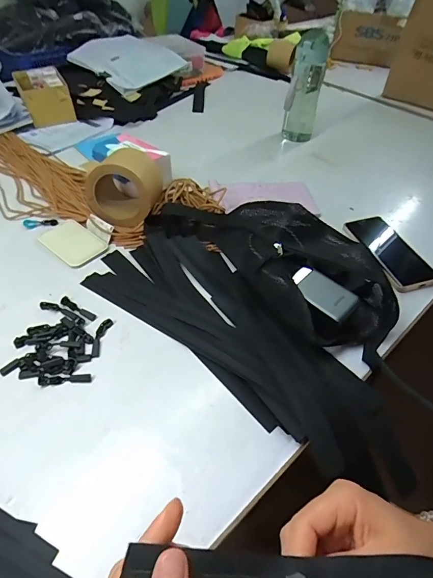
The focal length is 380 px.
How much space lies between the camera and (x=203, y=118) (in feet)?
3.18

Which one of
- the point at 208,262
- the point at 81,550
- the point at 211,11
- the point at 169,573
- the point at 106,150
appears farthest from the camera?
the point at 211,11

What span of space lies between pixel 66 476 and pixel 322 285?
0.36 meters

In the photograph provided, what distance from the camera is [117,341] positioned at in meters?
0.48

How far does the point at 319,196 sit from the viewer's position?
124.5 centimetres

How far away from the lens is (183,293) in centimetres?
53.7

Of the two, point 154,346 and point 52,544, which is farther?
point 154,346

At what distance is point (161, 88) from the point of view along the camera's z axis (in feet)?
3.27

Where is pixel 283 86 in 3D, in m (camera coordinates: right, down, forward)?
(0.203, -0.614, 1.141)

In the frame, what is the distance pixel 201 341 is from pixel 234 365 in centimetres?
5.3

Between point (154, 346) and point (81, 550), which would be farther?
point (154, 346)

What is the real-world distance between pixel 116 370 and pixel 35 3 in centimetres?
203.6

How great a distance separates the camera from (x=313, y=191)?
122.2cm

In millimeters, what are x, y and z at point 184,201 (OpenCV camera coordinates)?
(-55, -151, 650)

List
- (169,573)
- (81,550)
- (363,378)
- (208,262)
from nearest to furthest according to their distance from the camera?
(169,573) → (81,550) → (363,378) → (208,262)

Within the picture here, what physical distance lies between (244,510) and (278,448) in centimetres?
6.9

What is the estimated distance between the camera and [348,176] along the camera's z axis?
1.15m

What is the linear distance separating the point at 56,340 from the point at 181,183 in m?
0.34

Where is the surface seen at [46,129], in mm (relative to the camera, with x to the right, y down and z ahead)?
(-378, -354, 835)

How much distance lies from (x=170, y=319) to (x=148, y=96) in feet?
2.31

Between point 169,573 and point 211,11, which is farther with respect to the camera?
point 211,11

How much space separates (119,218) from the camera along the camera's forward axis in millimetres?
609

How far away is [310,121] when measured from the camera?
2.900 feet
